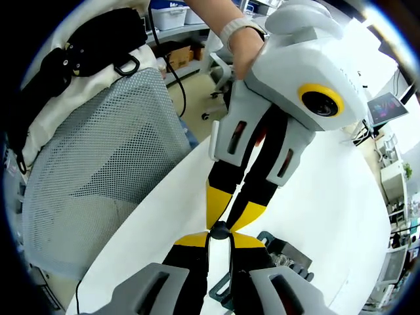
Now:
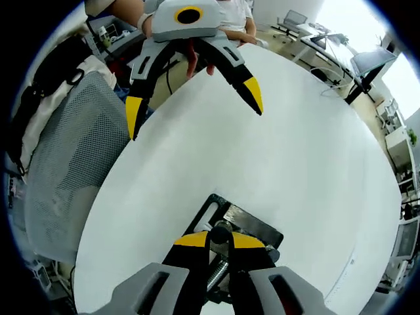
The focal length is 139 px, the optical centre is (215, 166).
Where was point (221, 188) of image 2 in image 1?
[270, 226]
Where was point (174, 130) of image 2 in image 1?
hidden
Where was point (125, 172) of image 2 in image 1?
[172, 202]
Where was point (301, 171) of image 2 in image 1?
[323, 212]
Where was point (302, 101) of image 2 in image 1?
[327, 148]
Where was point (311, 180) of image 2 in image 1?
[328, 219]
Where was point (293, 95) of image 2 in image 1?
[321, 142]
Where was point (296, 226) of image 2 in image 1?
[315, 254]
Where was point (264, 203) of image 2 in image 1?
[297, 237]
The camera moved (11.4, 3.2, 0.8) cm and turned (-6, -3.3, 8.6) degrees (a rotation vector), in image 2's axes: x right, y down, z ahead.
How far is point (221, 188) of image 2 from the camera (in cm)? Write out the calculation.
In image 1: (270, 226)
Lens distortion: too large to triangulate
Depth ≈ 21.2 cm
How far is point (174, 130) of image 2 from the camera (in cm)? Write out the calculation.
In image 1: hidden, so can't triangulate
Depth ≈ 23.8 cm
